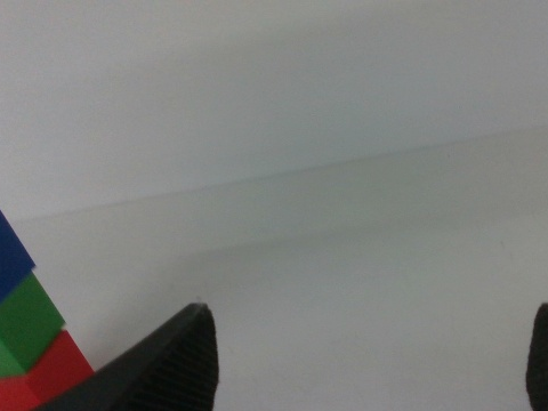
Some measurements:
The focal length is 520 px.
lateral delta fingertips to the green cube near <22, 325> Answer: Left 21.5cm.
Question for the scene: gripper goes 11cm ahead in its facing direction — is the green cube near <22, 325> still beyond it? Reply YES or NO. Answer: YES.
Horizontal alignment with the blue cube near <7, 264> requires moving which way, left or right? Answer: Left.
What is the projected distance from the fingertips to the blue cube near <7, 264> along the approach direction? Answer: 19.1cm.
